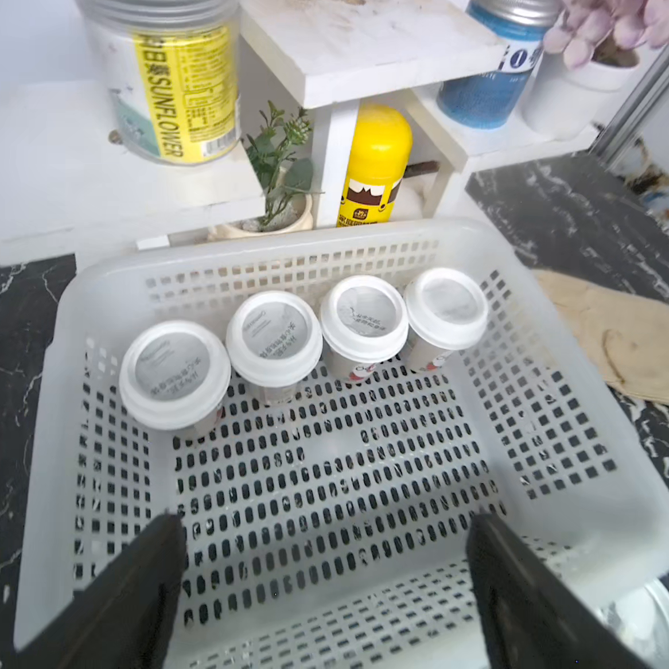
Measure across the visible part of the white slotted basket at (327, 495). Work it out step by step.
Real span ~ 35.6 cm
Opposite edges: (34, 444), (638, 444)
Apparent span = 638 - 34 = 604 px
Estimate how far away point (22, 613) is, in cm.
16.1
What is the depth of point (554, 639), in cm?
6.7
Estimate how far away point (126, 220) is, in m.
0.217
